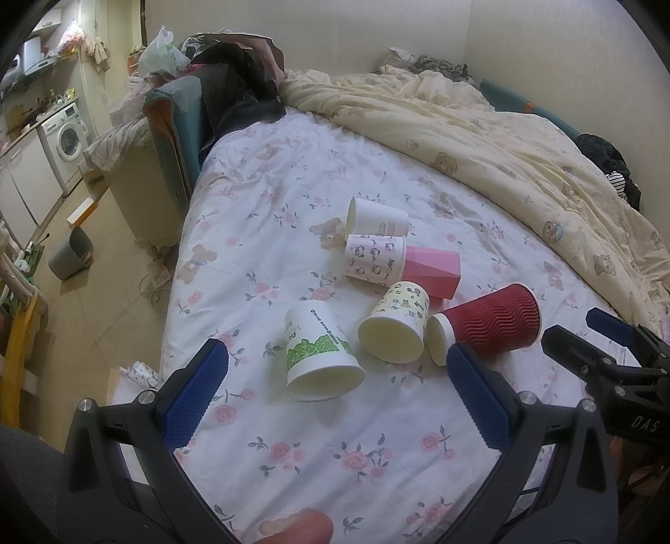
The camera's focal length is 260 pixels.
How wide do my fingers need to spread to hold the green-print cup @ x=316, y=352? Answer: about 5.8 centimeters
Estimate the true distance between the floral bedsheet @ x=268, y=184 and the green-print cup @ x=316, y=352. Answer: about 35.4 centimeters
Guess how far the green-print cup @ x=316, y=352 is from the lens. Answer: about 20.3 centimeters
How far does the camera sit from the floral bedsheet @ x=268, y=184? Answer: about 45.3 centimeters
